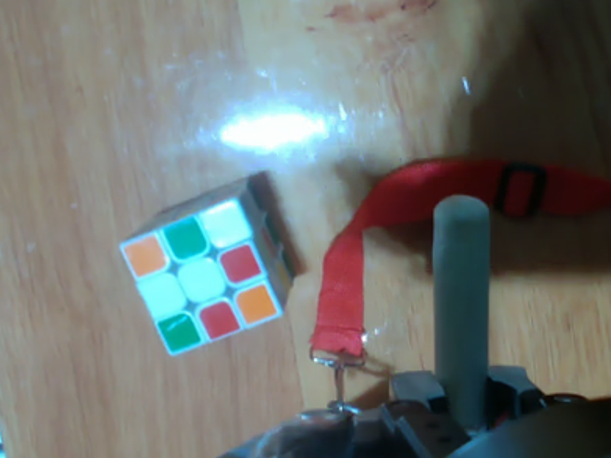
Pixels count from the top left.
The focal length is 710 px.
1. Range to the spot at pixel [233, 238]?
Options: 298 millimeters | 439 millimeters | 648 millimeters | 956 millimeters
298 millimeters
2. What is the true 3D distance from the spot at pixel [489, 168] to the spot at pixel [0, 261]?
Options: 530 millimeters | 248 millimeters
248 millimeters
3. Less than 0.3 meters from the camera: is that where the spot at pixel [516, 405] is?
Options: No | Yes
Yes
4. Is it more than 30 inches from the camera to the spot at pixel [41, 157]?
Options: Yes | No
No
